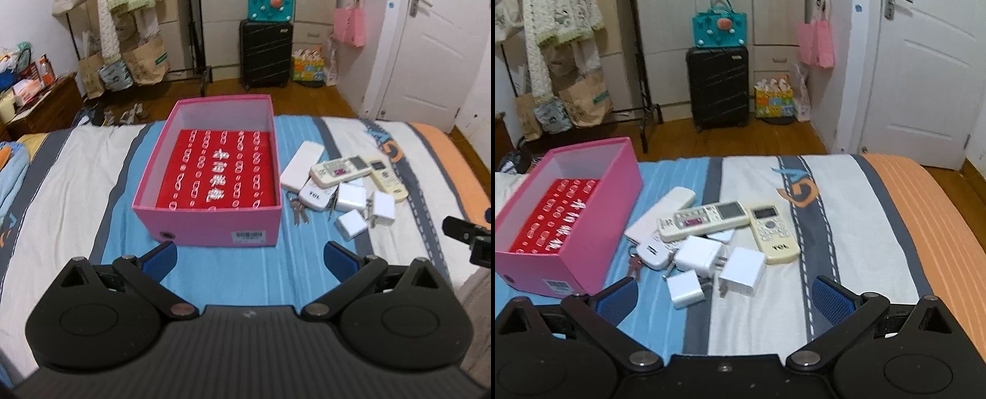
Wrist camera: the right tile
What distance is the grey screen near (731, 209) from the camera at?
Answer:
439 millimetres.
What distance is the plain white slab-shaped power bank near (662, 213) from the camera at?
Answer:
455 millimetres.
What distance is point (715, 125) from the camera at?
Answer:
1726 millimetres.
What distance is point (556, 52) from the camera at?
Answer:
1306 millimetres.
